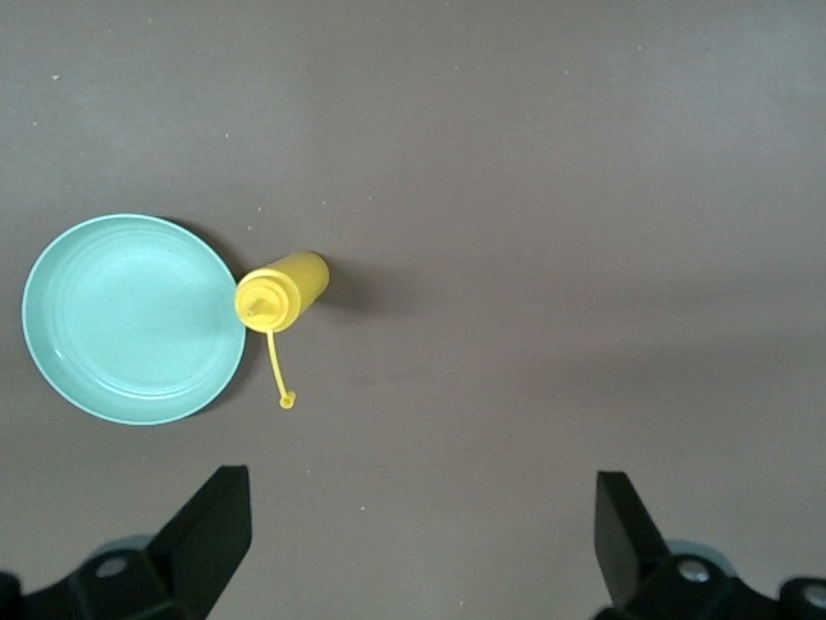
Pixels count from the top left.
[INFO] fingers-to-squeeze bottle seen at (x=282, y=290) vertical offset, tool frame (millimeters): 15 up
[INFO] TCP lateral offset to the squeeze bottle seen at (x=282, y=290) (millimeters): 118 to the left
[INFO] fingertip approach distance the squeeze bottle seen at (x=282, y=290) (millimeters): 261
